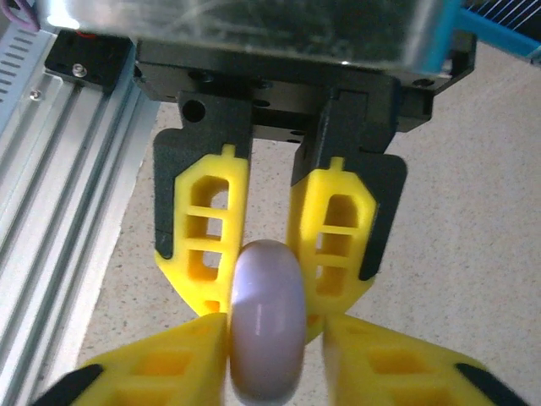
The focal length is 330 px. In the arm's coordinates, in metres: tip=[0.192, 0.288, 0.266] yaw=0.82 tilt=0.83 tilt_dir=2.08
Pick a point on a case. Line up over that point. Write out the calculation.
Case: at (269, 338)
Spot straight below the gripper: (276, 329)
Offset right in the picture ≈ -0.006 m
Offset up in the picture ≈ -0.002 m
Picture right, in the arm's axes = (cos(yaw), sin(yaw)) = (cos(0.82), sin(0.82)) = (0.682, 0.731)
Picture up, in the arm's axes = (-sin(yaw), cos(yaw)) = (-0.731, 0.682)
Move = offset right × picture right + offset up × picture up = -0.006 × (0.682, 0.731) + (-0.002) × (-0.731, 0.682) = (-0.003, -0.006) m
Goal = tip + move = (0.192, 0.288) + (-0.003, -0.006) = (0.189, 0.282) m
Length of the move = √((-0.003)² + (-0.006)²) = 0.007 m
Lined up before moving (within 0.02 m)? 0.007 < 0.02, so yes
